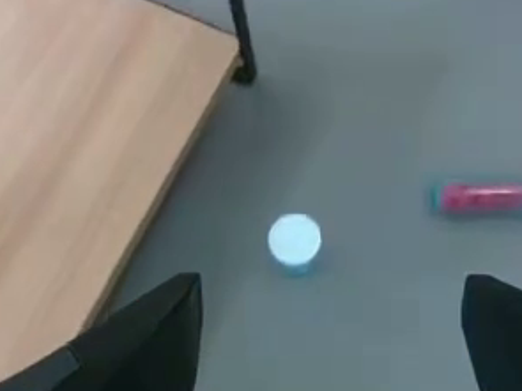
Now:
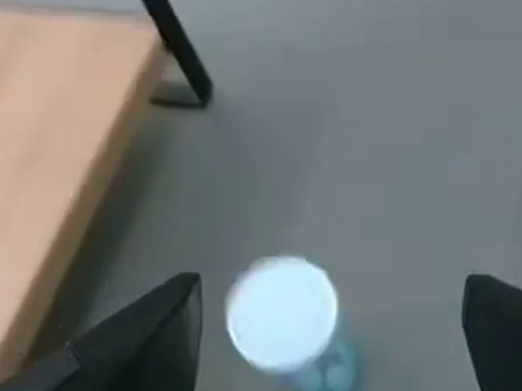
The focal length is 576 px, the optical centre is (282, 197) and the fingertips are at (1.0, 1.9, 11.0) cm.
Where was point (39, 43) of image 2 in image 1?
[158, 34]
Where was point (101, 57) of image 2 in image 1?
[200, 59]
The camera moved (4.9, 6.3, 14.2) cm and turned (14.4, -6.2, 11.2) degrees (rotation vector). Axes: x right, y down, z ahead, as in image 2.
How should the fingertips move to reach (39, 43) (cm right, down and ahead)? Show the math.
In image 1: (158, 34)
Lens distortion: small
With the camera's turn undone = (158, 34) rotated by (-14.4, 6.2, -11.2) degrees = (211, 203)
Disparity in x = 211 - 39 = 172 px
Pixels from centre = 211 - 282 = -71 px
Depth = (focal length * move right - pixels from centre * move ahead) / disparity = (576 * 4.9 - (-71) * 14.2) / 172 = (2822.4 - (-1008.2)) / 172 = 3830.6 / 172 = 22.3 cm
Right of the camera = (x - centre x) * depth / focal length = (39 - 282) * 22.3 / 576 = -9.4 cm
Down from the camera = (y - centre y) * depth / focal length = (43 - 197) * 22.3 / 576 = -6.0 cm
From the fingertips = (right, down, depth) - fingertips = (-9.4, -6.0, 22.3) - (1.0, 1.9, 11.0) = (-10.4, -7.9, 11.3) cm
Between the fingers? no
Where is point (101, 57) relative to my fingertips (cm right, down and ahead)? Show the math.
In image 1: (200, 59)
Lens distortion: small
With the camera's turn undone = (200, 59) rotated by (-14.4, 6.2, -11.2) degrees = (254, 218)
Disparity in y = 218 - 57 = 161 px
Pixels from centre = 218 - 197 = 21 px
Depth = (focal length * move down - pixels from centre * move ahead) / disparity = (576 * 6.3 - 21 * 14.2) / 161 = (3628.8 - 298.2) / 161 = 3330.6 / 161 = 20.7 cm
Right of the camera = (x - centre x) * depth / focal length = (101 - 282) * 20.7 / 576 = -6.5 cm
Down from the camera = (y - centre y) * depth / focal length = (57 - 197) * 20.7 / 576 = -5.0 cm
From the fingertips = (right, down, depth) - fingertips = (-6.5, -5.0, 20.7) - (1.0, 1.9, 11.0) = (-7.5, -6.9, 9.7) cm
Between the fingers? no
